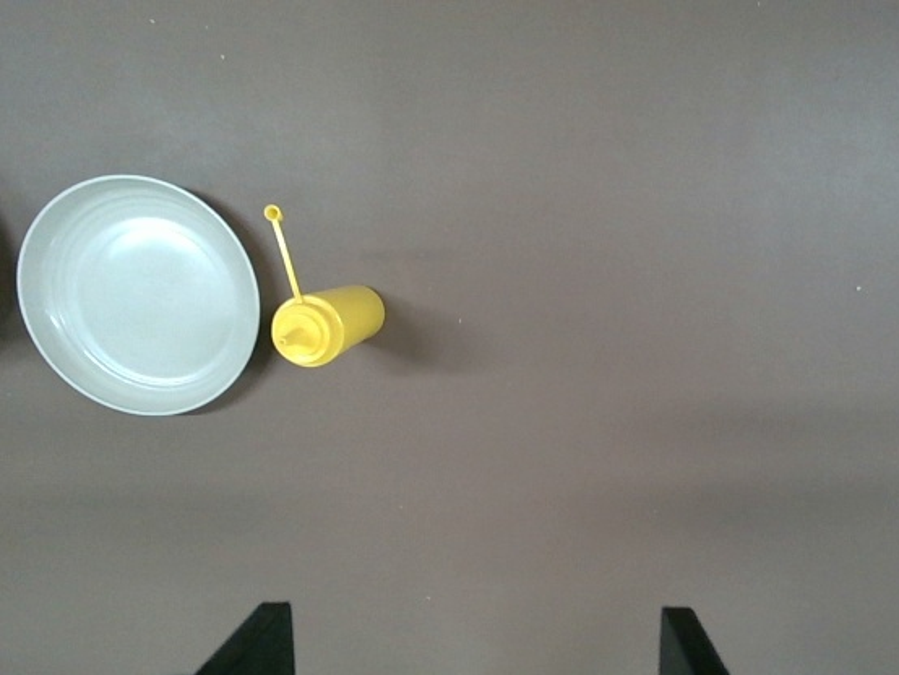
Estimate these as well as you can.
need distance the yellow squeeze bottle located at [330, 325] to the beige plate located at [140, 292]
24.3 cm.
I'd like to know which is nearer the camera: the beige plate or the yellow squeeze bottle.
The yellow squeeze bottle.
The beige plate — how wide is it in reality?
20.0 cm.
